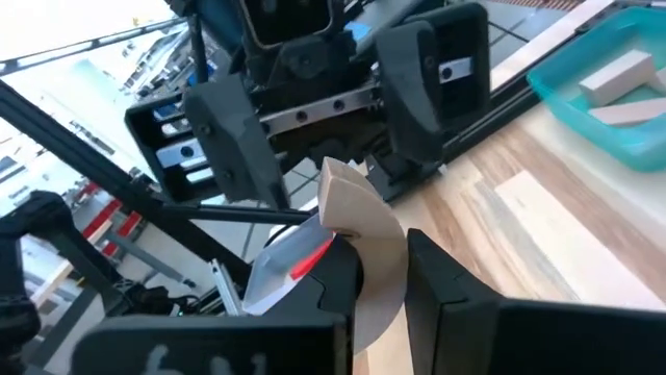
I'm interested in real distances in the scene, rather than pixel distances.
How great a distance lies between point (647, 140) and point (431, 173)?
0.269m

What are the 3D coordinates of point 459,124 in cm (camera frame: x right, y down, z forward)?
(7.1, -3.8, 19.5)

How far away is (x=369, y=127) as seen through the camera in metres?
0.196

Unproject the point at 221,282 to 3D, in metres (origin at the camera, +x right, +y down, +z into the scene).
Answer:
(-0.209, 0.168, 0.610)

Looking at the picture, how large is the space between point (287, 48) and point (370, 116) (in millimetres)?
57

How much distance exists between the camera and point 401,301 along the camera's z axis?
87 mm

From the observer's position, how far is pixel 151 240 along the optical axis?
12.645 feet

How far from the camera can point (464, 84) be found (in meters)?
0.187

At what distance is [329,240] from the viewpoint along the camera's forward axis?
0.574m

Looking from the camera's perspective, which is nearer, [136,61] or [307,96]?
[307,96]

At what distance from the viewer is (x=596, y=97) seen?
1.271ft

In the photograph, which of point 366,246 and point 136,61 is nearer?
point 366,246

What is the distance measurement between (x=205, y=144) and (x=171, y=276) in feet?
10.403

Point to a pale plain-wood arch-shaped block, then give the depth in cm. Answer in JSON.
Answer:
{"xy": [358, 225], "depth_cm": 9.4}

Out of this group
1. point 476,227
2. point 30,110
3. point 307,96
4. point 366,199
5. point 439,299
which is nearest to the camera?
point 439,299

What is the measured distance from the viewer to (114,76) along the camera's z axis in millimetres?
3847

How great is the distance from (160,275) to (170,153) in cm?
330.8

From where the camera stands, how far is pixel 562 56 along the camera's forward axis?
0.422 metres
